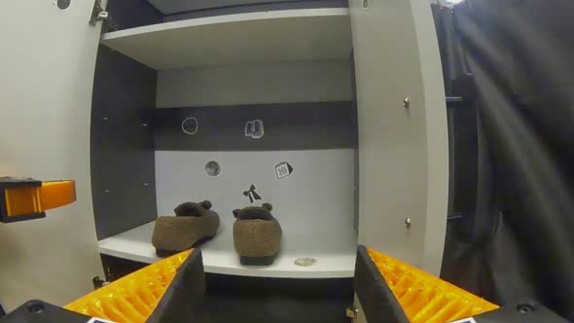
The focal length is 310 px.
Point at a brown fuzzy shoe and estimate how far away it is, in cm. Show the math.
Location: (256, 227)
Edges: (233, 235), (280, 233)
Apparent size = √((280 − 233)² + (235 − 233)²) = 47 px
Physical size ≈ 7.4 cm
Distance from the camera = focal length × physical size / apparent size = 310 × 7.4 / 47 = 48.8 cm
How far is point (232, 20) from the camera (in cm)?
51.1
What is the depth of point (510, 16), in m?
0.794
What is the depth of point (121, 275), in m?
0.520
